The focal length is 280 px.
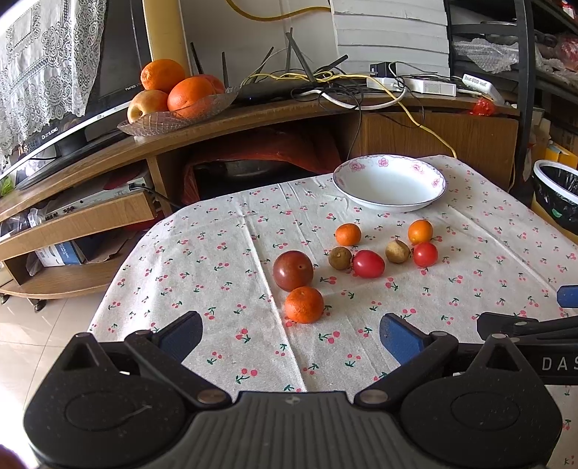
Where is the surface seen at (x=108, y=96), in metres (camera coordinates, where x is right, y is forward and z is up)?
(-0.458, 0.527, 0.361)

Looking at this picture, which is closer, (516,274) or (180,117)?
(516,274)

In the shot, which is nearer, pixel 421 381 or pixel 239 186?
pixel 421 381

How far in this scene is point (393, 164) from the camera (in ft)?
1.531

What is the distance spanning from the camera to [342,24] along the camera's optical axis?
0.616 metres

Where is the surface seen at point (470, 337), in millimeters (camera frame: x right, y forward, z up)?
(167, 199, -91)

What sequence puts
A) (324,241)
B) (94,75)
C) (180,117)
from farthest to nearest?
1. (94,75)
2. (180,117)
3. (324,241)

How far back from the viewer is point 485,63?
0.508 metres

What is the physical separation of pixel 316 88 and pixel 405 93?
0.186 meters

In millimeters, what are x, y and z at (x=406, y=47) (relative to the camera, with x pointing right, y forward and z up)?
(358, 652, 586)

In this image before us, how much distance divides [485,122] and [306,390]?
2.090 ft

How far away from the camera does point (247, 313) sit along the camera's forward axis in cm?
26.1

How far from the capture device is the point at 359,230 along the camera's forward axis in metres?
0.329

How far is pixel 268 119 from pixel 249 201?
0.479 feet

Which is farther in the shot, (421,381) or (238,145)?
(238,145)

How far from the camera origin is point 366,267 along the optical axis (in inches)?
10.82

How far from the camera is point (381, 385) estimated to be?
0.061m

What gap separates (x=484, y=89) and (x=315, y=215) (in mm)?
614

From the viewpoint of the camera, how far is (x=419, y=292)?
10.13 inches

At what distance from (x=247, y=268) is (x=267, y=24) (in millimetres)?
732

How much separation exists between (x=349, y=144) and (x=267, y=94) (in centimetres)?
21.3

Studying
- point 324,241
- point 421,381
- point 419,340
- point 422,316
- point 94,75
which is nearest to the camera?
point 421,381

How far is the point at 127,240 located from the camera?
683 millimetres
